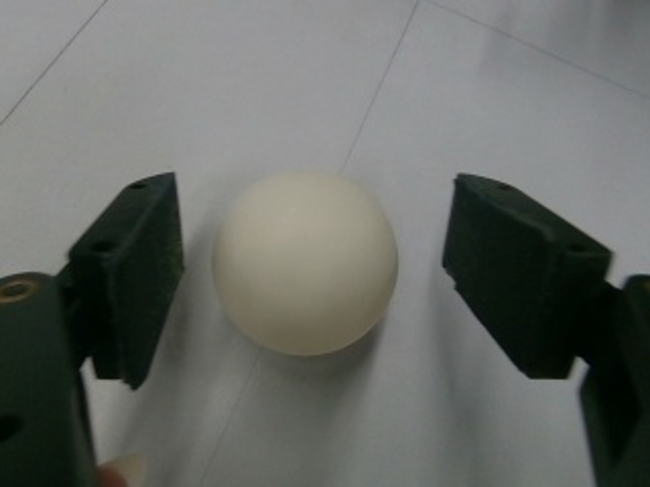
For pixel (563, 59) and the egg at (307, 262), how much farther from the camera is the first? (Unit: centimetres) 9 centimeters
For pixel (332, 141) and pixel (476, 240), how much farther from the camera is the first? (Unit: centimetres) 4 centimeters
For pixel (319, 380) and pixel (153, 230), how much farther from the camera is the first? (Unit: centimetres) 3 centimeters
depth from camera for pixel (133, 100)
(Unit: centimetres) 13 centimeters
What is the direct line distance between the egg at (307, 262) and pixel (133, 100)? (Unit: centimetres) 8 centimeters
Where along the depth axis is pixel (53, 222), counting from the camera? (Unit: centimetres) 11 centimeters
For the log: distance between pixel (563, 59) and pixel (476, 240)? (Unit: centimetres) 11 centimeters
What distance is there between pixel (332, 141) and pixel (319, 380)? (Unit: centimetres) 7 centimeters
